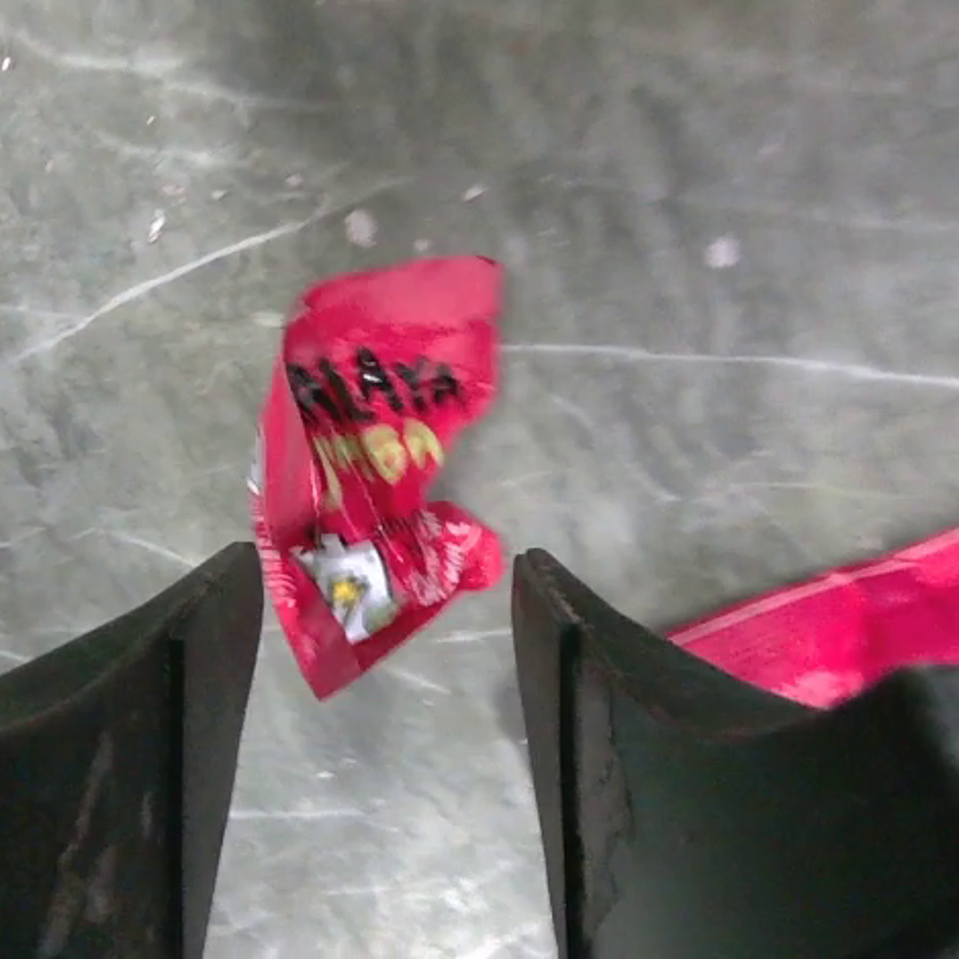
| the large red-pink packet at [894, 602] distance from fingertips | 138 millimetres |
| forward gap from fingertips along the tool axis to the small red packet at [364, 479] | 16 millimetres |
